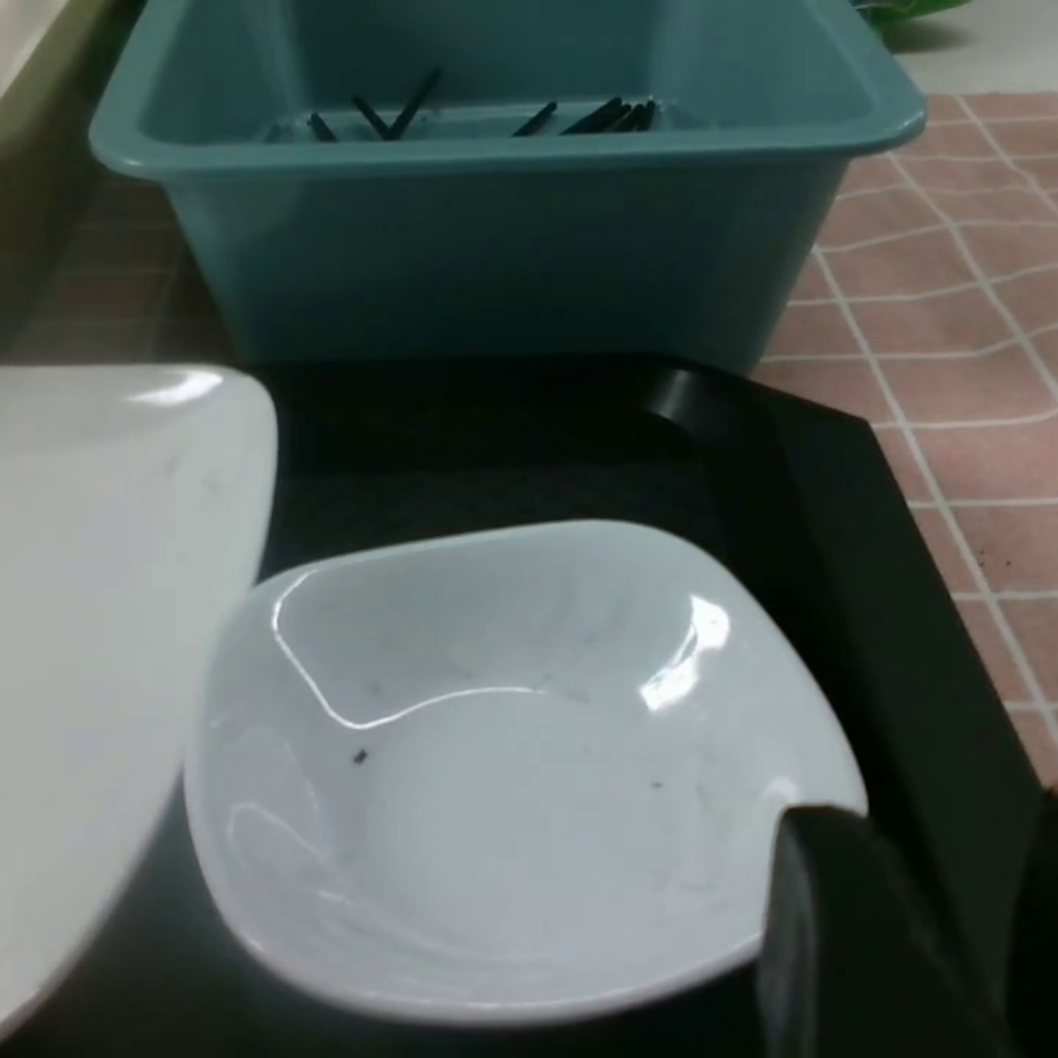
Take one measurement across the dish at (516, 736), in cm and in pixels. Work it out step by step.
Physical span ≈ 13.0 cm
Edges: (192, 829), (837, 727)
Span in pixels = √((837 − 192)² + (829 − 727)²) = 653 px
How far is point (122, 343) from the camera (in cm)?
46.1
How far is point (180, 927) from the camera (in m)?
0.271
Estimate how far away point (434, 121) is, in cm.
60.4
